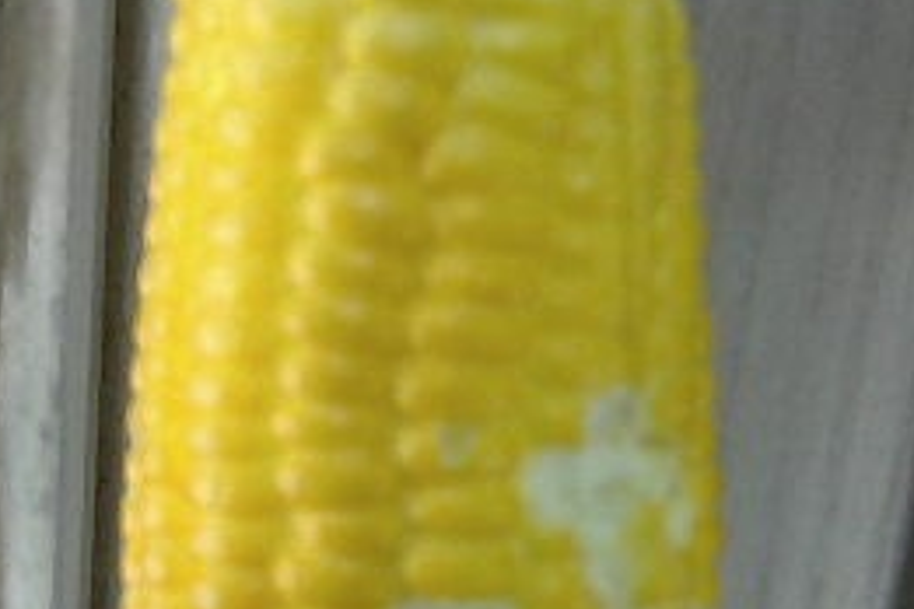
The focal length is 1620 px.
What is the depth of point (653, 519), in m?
0.120
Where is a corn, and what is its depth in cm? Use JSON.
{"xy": [421, 540], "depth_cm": 11.3}
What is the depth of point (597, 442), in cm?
11.6
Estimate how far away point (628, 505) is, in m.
0.118
